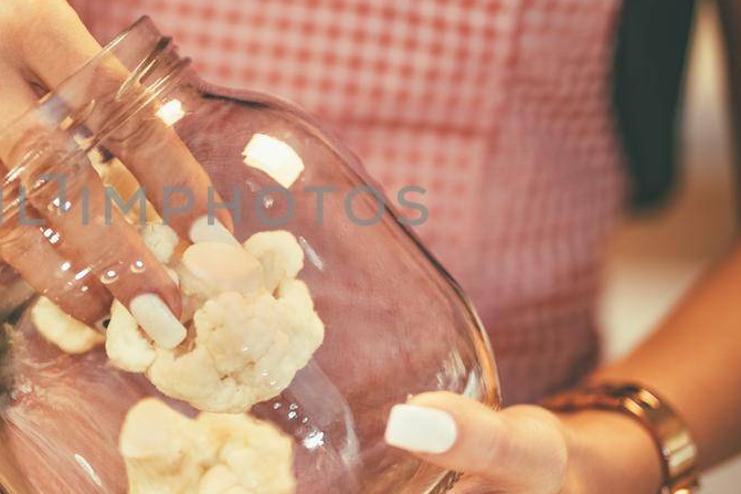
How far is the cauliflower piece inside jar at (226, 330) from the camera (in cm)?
63.0
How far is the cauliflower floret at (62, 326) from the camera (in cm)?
66.4
